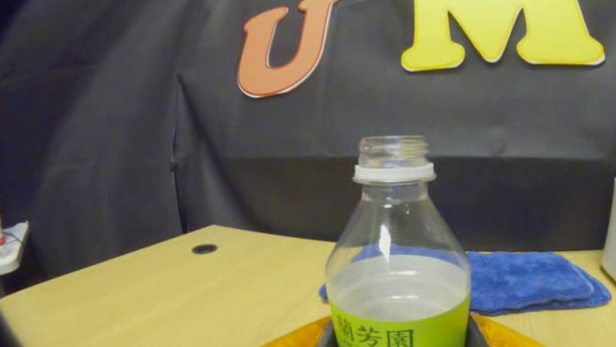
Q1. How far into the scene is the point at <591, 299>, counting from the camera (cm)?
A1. Approx. 19.4 cm

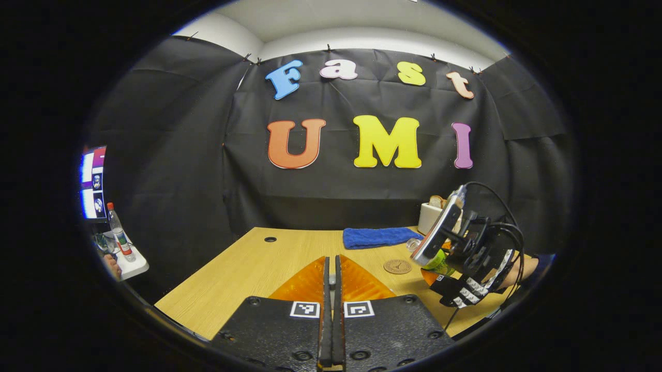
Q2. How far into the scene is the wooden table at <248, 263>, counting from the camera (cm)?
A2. Approx. 41.7 cm

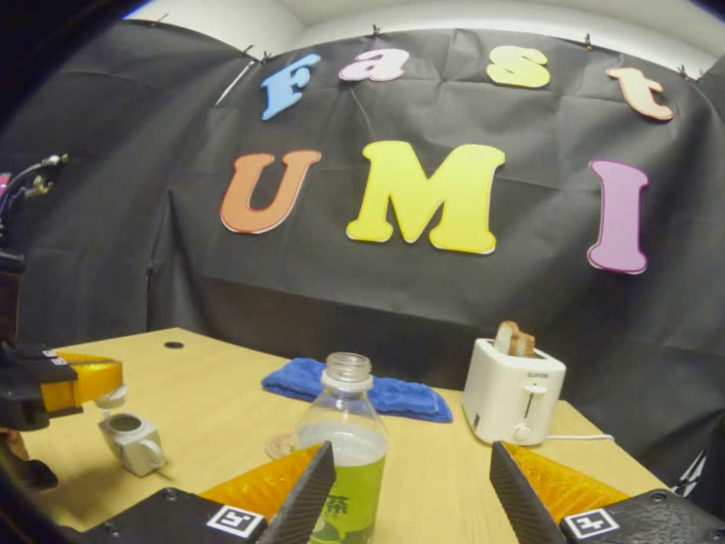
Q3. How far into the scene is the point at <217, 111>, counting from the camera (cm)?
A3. Approx. 115.2 cm

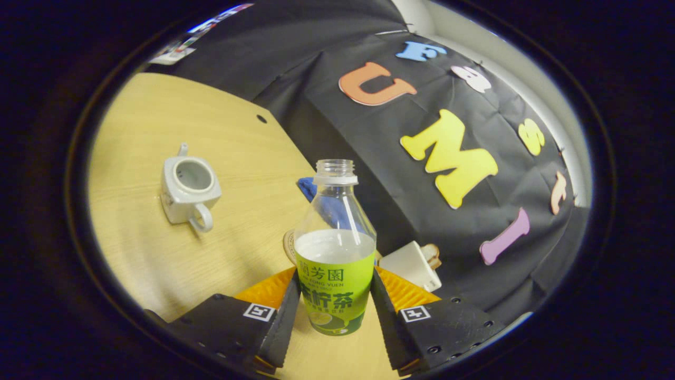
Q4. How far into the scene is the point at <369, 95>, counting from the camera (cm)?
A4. Approx. 65.4 cm

